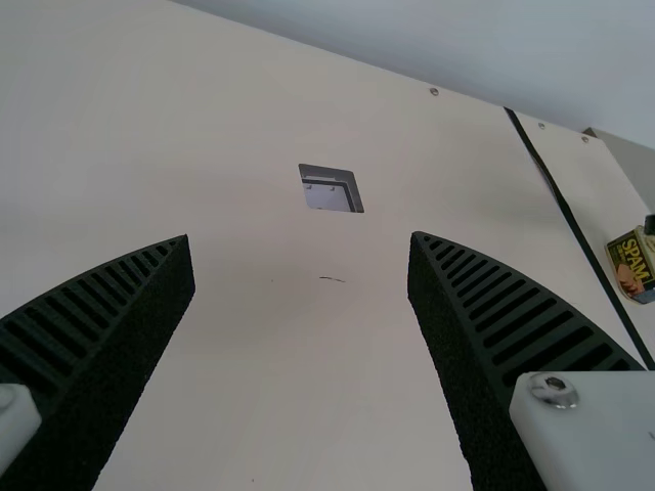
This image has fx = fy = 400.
depth at point x=281, y=141: 38cm.
point x=481, y=319 to point x=281, y=141 straight line: 32cm.
distance from camera to point x=241, y=313: 28cm.
range to point x=278, y=30: 51cm.
distance between point x=563, y=438 and point x=86, y=85: 37cm.
point x=278, y=30–point x=241, y=313 distance: 40cm.
depth to point x=563, y=438: 6cm.
